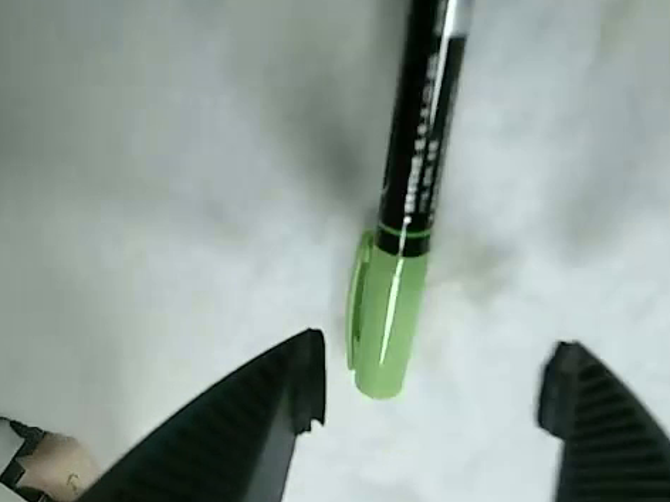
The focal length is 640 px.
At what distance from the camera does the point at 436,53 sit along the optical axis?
0.115m

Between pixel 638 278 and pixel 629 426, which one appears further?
pixel 638 278

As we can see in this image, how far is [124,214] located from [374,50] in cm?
7.0

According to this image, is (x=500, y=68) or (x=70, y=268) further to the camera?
(x=70, y=268)

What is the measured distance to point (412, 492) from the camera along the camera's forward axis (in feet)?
0.592

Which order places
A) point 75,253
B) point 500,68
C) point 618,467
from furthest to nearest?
point 75,253, point 500,68, point 618,467

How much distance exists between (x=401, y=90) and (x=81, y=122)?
0.069 m

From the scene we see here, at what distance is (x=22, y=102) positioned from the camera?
0.141 meters

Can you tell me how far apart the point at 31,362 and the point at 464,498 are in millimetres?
127

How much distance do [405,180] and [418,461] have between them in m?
0.086

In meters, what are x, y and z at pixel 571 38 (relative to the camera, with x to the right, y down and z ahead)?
(0.041, -0.037, 0.112)

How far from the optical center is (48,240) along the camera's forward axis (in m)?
0.160

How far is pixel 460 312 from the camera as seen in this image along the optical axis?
146mm

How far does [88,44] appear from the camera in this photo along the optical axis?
0.131 meters

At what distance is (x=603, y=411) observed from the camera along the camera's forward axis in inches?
4.04

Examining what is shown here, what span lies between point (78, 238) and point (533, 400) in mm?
117

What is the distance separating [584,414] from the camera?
102 millimetres

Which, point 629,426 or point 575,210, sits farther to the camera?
point 575,210

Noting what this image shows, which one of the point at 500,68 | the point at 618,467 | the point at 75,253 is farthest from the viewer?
the point at 75,253

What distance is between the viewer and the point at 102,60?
13.2 centimetres

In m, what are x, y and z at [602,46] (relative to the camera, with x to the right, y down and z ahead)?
(0.047, -0.036, 0.111)

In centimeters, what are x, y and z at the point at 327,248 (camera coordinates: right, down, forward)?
(-0.2, 0.0, 14.4)
